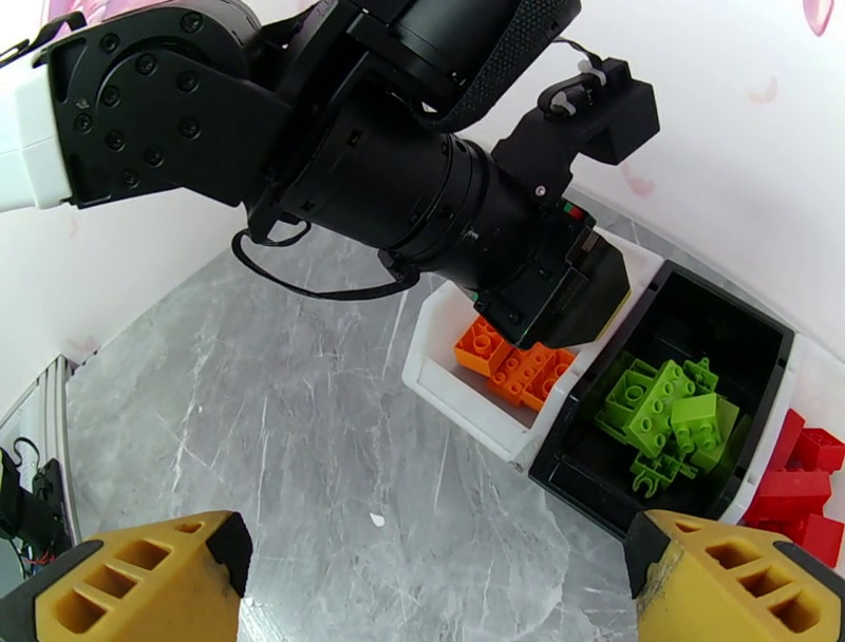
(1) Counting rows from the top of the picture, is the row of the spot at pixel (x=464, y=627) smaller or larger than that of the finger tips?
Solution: Larger
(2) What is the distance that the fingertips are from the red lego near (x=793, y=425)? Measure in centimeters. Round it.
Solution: 30
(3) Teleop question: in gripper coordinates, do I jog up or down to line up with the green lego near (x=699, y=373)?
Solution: down
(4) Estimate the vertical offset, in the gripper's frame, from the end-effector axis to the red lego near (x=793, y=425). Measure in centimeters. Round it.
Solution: 9 down
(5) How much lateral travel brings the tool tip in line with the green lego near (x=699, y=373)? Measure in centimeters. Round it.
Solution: 20 to the right
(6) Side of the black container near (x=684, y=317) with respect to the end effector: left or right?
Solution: right
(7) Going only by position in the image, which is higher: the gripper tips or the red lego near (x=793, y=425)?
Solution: The red lego near (x=793, y=425)
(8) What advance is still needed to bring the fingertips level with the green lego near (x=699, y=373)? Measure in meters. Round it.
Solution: 0.18
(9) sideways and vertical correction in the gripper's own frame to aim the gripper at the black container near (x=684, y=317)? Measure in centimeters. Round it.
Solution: 19 to the right, 5 down
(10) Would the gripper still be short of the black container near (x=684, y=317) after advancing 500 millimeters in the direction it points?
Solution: Nope
